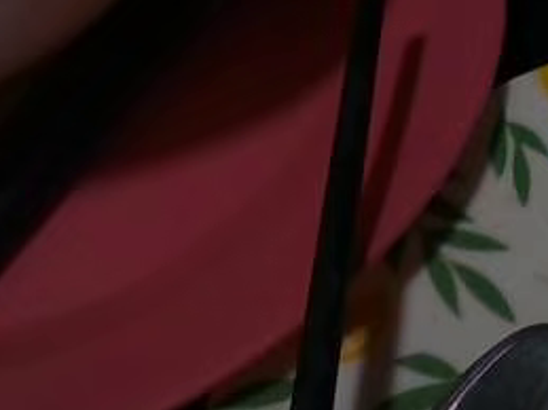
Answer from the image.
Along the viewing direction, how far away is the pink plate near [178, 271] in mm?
approximately 148 millimetres
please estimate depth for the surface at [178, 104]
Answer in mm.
approximately 176 millimetres
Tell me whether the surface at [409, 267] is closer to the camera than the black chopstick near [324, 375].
no
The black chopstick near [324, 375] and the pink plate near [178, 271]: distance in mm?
approximately 45 millimetres
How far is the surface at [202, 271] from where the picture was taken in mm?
approximately 144 millimetres
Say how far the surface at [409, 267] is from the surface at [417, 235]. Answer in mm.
approximately 7 millimetres
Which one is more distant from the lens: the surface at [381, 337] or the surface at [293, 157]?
the surface at [293, 157]
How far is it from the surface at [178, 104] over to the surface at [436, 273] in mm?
approximately 65 millimetres
